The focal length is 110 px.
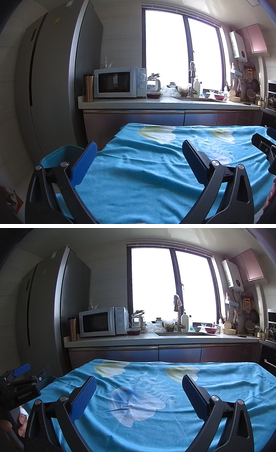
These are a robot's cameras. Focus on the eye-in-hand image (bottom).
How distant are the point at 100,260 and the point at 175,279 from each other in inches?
42.62

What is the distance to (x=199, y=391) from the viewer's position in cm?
7.3

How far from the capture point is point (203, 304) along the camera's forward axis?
4.173 feet

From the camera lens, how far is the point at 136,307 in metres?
1.300

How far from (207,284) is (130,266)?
1.207m

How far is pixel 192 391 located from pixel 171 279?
1545mm

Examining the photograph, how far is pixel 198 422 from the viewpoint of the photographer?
15.1 cm

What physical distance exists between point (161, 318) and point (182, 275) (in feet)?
2.586

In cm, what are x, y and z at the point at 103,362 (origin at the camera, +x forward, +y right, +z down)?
(50.1, -17.4, 7.7)

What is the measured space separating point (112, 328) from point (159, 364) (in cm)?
56.5

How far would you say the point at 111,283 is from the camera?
113.8 centimetres

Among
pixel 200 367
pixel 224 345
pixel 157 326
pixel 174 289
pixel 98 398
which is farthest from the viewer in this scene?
pixel 174 289

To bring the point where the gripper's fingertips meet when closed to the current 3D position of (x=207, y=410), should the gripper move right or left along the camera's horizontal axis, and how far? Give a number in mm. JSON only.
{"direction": "right", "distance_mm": 50}

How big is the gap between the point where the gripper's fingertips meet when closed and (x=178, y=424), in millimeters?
147

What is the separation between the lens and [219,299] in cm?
121.1

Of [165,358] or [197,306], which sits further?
[197,306]

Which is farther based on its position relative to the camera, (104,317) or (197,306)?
(197,306)

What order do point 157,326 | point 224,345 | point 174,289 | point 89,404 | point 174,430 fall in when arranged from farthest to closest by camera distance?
point 174,289 > point 157,326 > point 224,345 > point 89,404 > point 174,430

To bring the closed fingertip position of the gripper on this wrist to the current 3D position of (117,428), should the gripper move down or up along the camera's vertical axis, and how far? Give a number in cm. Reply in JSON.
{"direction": "down", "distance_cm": 12.4}

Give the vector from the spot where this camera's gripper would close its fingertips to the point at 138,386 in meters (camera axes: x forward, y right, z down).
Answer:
(0.187, -0.003, 0.085)

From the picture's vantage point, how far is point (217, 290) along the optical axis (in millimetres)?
1186

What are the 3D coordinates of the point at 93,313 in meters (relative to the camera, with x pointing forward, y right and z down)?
(0.862, -0.403, -0.300)

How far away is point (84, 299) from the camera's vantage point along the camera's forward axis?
41.35 inches

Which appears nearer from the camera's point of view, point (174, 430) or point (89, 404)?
point (174, 430)

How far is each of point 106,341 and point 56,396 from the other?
0.528 meters

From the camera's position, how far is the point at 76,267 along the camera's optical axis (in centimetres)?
72.2

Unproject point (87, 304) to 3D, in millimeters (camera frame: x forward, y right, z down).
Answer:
(1123, -636, -534)
